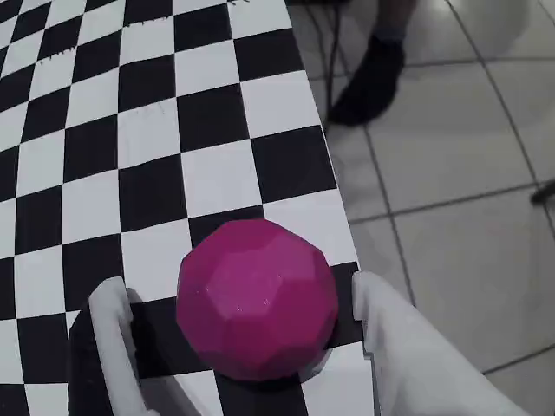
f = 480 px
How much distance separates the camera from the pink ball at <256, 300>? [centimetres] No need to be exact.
8 centimetres
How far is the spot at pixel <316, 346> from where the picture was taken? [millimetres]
89 millimetres
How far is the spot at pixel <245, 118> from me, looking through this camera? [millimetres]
135 millimetres
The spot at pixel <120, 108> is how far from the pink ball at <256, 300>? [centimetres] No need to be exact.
9 centimetres
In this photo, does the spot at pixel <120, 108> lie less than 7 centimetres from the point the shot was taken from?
no
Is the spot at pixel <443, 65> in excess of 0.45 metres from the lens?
yes
